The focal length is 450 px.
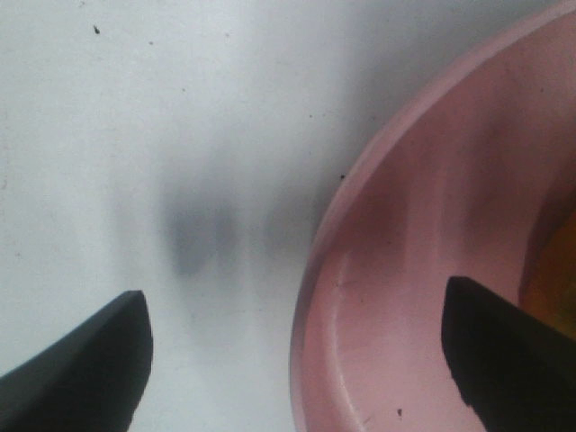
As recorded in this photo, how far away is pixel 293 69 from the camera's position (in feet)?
0.39

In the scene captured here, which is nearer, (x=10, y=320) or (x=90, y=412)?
(x=90, y=412)

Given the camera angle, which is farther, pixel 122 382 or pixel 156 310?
pixel 156 310

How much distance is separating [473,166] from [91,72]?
105mm

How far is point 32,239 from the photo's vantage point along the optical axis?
123 millimetres

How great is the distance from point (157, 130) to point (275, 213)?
39 millimetres

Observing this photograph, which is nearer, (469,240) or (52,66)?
(52,66)

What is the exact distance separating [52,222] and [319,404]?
9.3 centimetres

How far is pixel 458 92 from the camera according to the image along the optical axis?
12.0 centimetres

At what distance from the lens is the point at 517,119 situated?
124 mm

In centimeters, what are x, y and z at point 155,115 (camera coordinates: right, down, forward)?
(-3.4, -2.2, 11.7)

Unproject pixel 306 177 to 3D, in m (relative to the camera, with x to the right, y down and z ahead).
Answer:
(0.005, -0.006, 0.127)

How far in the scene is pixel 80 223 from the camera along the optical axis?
12.3 centimetres

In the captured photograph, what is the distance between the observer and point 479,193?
0.426 ft

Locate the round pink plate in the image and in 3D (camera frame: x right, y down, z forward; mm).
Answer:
(317, 244), at (8, 13, 131)

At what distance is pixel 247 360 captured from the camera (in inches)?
5.45

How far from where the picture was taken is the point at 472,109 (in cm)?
12.1

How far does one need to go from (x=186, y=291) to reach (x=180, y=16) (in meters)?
0.07
